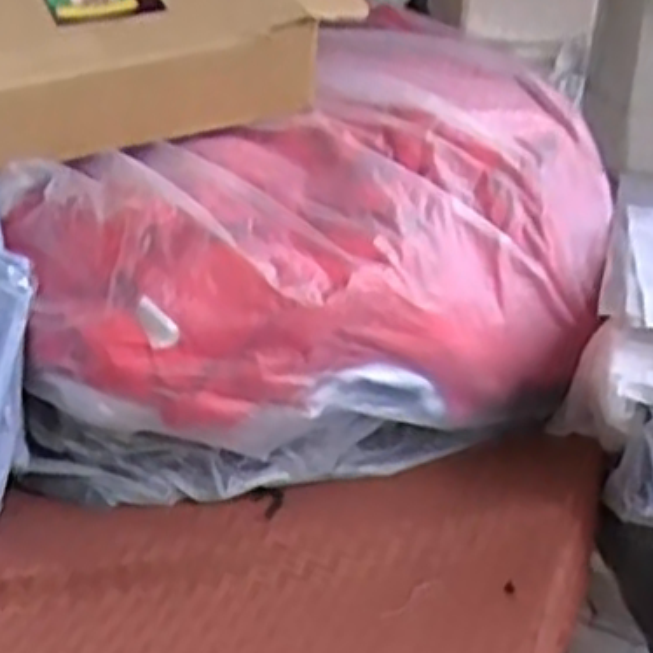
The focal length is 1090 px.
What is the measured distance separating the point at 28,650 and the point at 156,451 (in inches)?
6.57

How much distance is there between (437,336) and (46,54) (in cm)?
32.4

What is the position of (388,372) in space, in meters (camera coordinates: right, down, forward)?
(0.042, 0.032, 0.748)

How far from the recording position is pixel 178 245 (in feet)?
2.300

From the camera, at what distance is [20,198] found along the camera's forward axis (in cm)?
74.7

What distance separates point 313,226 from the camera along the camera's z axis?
2.414 ft

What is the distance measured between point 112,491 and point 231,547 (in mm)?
97

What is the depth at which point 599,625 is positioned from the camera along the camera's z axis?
49.09 inches

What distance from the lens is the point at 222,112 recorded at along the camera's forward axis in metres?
0.805

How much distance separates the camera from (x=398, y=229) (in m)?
0.752

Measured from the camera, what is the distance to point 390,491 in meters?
0.795

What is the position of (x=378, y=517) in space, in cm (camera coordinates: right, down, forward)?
(3.7, 13.6, 76.9)

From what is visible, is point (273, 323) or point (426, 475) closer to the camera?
point (273, 323)

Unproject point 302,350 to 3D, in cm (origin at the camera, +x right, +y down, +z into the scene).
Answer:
(-1.5, 1.6, 70.8)

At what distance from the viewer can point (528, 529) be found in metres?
0.778

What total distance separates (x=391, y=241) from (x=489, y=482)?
0.204 meters

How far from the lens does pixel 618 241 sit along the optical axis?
882 millimetres

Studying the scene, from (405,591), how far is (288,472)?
12.3 centimetres

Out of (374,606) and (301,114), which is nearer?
(374,606)

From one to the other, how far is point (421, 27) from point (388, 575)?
504 mm
